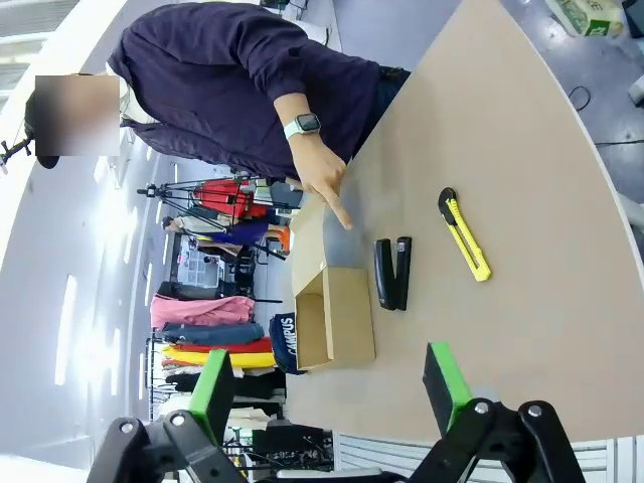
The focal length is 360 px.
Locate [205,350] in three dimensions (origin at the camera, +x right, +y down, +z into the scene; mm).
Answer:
(-714, 623, 2090)

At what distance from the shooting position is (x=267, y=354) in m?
2.17

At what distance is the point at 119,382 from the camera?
4.96 metres

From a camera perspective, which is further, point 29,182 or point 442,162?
point 29,182

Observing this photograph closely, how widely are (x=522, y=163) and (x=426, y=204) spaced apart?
0.640 ft

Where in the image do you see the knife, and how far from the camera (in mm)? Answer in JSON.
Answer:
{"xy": [463, 234], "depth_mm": 440}

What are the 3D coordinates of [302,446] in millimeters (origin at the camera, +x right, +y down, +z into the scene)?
(-176, 1703, 2826)

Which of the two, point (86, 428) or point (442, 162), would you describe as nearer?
point (442, 162)

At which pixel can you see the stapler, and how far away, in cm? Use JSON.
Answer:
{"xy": [385, 283], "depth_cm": 57.1}

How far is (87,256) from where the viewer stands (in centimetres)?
369.0

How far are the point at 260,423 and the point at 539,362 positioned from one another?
2103mm

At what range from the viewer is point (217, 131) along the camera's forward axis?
772mm

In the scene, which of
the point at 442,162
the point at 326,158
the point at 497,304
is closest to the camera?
the point at 497,304

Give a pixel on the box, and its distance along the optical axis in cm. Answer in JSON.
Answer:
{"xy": [337, 317], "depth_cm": 65.9}

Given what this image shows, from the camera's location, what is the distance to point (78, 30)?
2476 millimetres

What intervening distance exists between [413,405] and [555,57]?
1.25 metres

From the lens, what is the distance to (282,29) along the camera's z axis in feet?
1.91

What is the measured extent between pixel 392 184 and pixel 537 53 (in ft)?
1.16

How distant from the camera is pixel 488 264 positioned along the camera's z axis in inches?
15.95

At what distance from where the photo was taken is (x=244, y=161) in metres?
0.86
